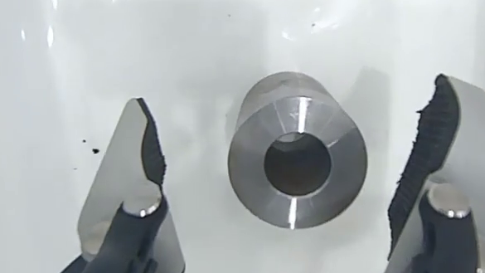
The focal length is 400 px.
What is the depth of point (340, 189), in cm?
10.9
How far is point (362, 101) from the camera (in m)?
0.15
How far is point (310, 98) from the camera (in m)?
0.11
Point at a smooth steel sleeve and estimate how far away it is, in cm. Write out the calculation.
Location: (295, 168)
Edge pixels: (242, 204), (340, 106)
Size in pixels = √((340 − 242)² + (204 − 106)²) = 139 px
Physical size ≈ 3.8 cm
Depth = focal length × physical size ÷ size in pixels = 400 × 3.8 ÷ 139 = 10.9 cm
